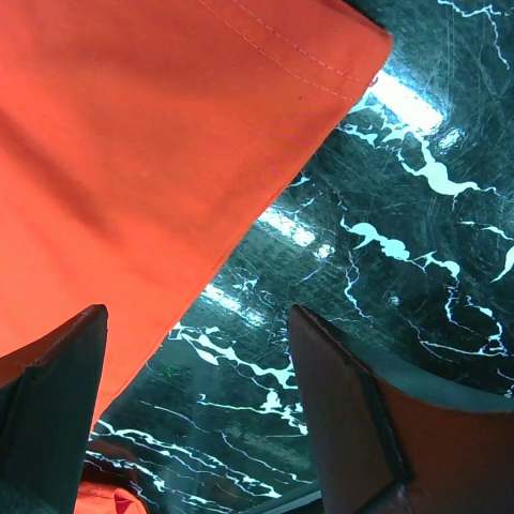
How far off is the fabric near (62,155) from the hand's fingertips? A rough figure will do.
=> 0.09 m.
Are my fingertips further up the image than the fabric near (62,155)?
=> No.
